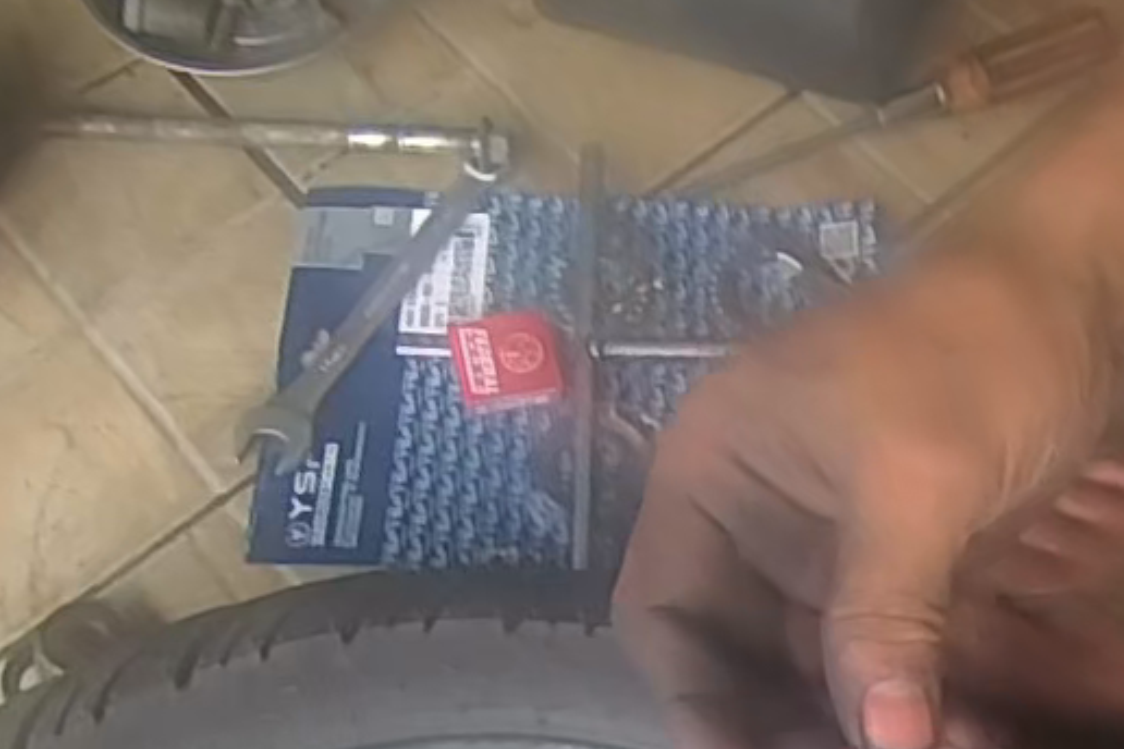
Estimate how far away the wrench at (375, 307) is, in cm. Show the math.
Opposite edges: (479, 149), (270, 448)
Real span across the view ~ 14.4 cm
Apparent span = sqrt((479 - 270)**2 + (448 - 149)**2) = 365 px
Focal length ~ 1320 px
Distance from the camera = focal length * real span / apparent span = 1320 * 14.4 / 365 = 52.1 cm
